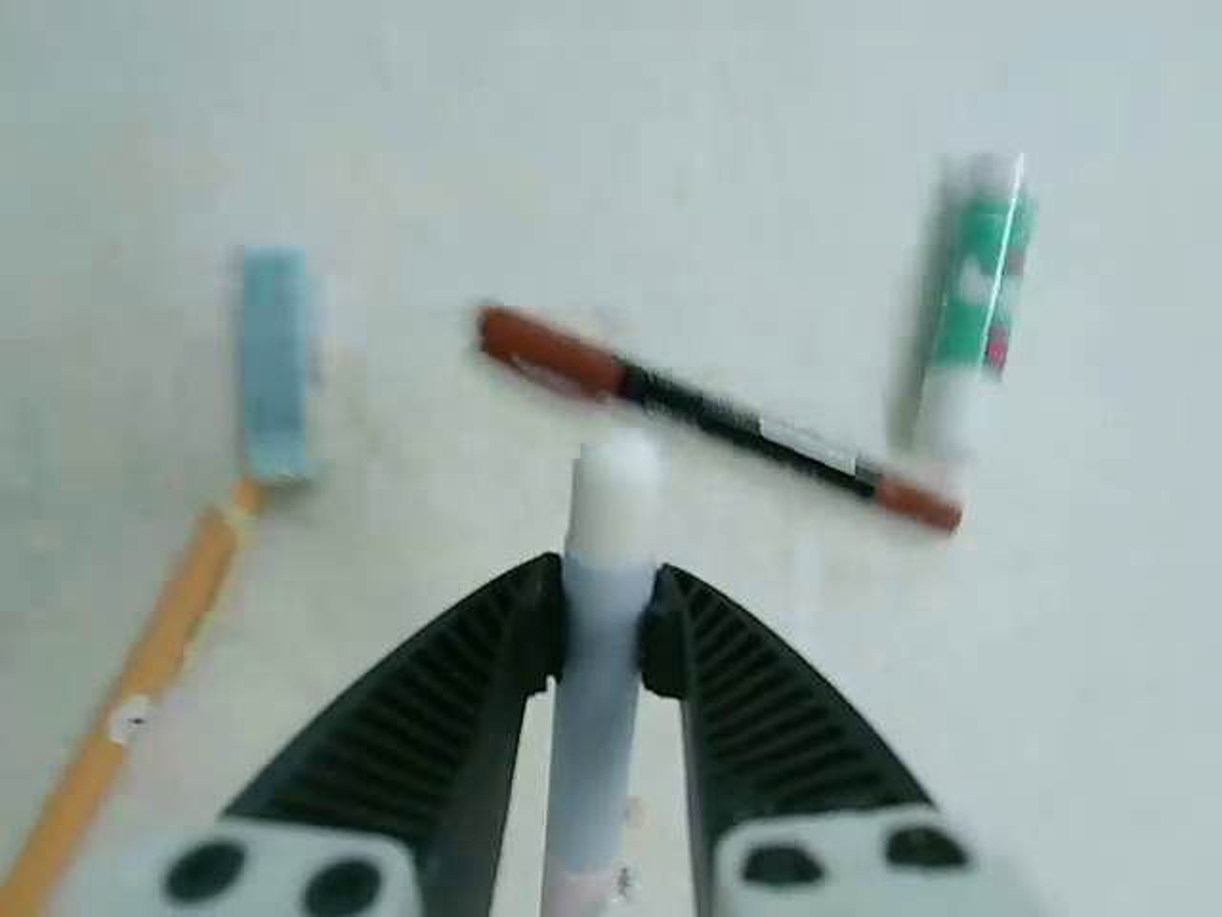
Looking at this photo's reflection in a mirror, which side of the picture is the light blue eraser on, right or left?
Right
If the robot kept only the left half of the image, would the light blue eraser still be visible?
Yes
